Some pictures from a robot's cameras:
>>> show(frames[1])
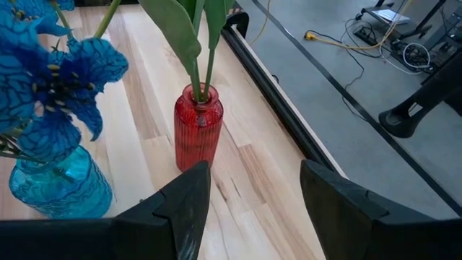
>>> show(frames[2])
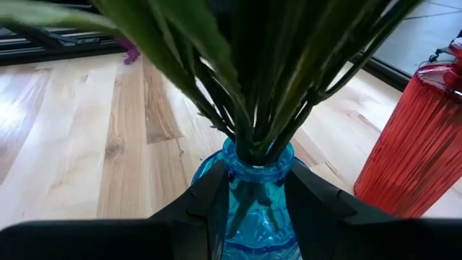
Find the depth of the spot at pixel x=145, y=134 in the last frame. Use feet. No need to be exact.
1 ft
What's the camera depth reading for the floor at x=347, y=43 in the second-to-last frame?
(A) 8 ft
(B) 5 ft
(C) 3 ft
A
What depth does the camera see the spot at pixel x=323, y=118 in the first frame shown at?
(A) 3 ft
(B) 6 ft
B
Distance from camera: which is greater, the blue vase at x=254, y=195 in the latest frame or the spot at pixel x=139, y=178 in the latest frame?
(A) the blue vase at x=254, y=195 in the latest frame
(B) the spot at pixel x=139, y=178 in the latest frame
B
